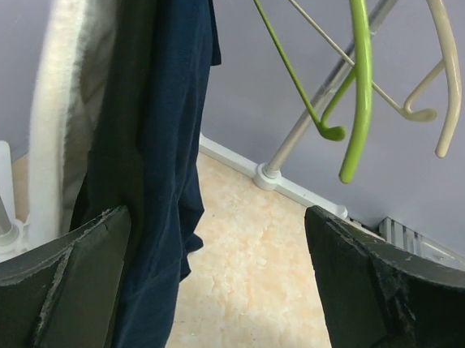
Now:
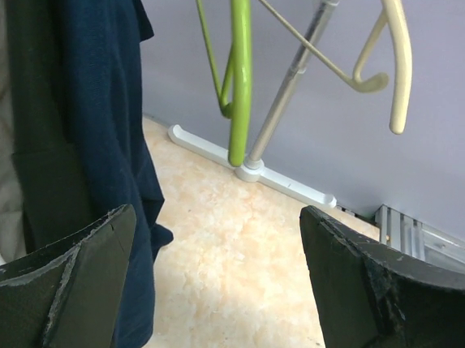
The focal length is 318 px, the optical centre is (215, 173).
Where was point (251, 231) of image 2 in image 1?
[271, 238]
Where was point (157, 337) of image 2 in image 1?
[191, 338]
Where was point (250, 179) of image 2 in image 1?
[268, 188]
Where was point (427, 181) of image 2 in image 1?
[431, 197]
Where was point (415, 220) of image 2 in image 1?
[415, 232]
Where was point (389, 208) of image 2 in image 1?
[393, 221]
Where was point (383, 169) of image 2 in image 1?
[392, 184]
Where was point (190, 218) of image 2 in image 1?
[214, 223]
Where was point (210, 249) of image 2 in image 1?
[234, 254]
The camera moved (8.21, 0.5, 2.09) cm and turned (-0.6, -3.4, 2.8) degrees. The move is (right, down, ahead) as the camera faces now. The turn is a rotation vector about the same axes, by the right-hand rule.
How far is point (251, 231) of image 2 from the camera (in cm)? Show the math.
Same point in image 1: (271, 238)
Lens distortion: small
With the camera's turn undone = (271, 238) rotated by (0.6, 3.4, -2.8) degrees = (294, 232)
Disparity in x = 294 - 251 = 43 px
Pixels from centre = 294 - 215 = 79 px
Depth = (focal length * move right - pixels from centre * move ahead) / disparity = (318 * 8.21 - 79 * 2.09) / 43 = (2610.78 - 165.11) / 43 = 2445.67 / 43 = 56.9 cm
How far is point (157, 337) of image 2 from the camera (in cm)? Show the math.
Same point in image 1: (191, 338)
Lens distortion: small
With the camera's turn undone = (191, 338) rotated by (0.6, 3.4, -2.8) degrees = (218, 334)
Disparity in x = 218 - 157 = 61 px
Pixels from centre = 218 - 215 = 3 px
Depth = (focal length * move right - pixels from centre * move ahead) / disparity = (318 * 8.21 - 3 * 2.09) / 61 = (2610.78 - 6.27) / 61 = 2604.51 / 61 = 42.7 cm
